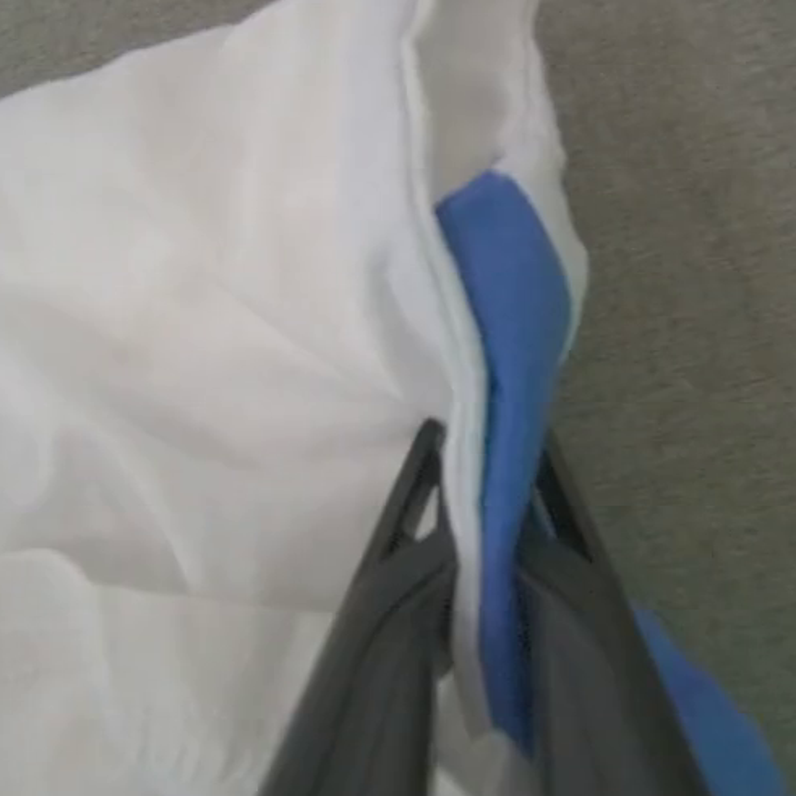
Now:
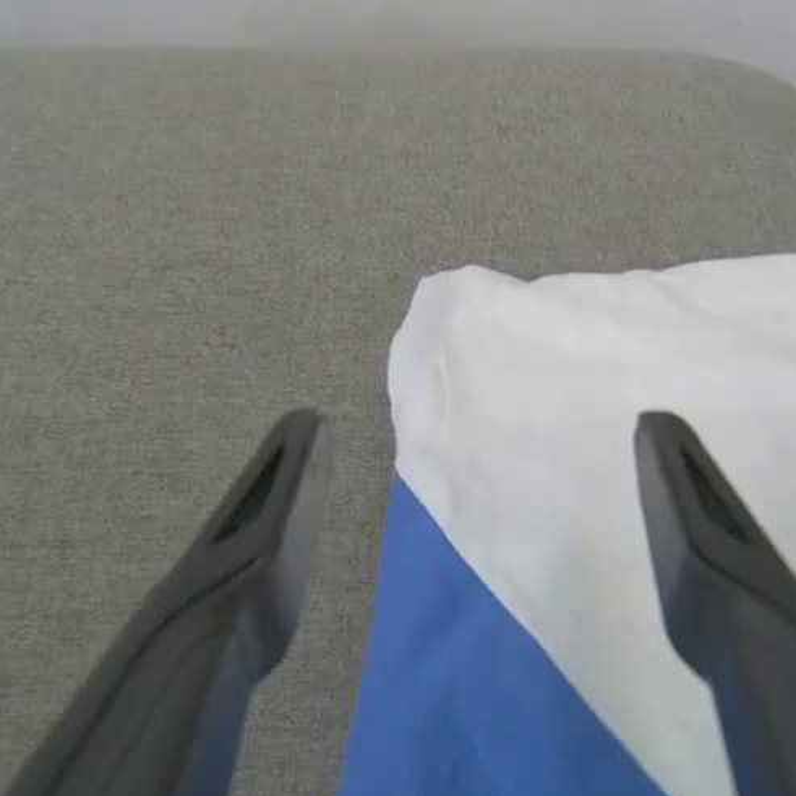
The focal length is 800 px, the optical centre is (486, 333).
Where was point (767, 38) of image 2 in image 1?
out of view
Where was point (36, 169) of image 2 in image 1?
out of view
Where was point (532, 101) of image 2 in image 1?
out of view
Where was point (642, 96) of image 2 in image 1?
out of view
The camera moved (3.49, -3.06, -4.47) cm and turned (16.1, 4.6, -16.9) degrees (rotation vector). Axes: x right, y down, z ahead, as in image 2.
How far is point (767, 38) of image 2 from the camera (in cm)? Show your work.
In image 1: out of view, so can't triangulate
Depth ~ 49.5 cm
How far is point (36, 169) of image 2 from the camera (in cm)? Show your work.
In image 1: out of view, so can't triangulate
Depth ~ 30.6 cm
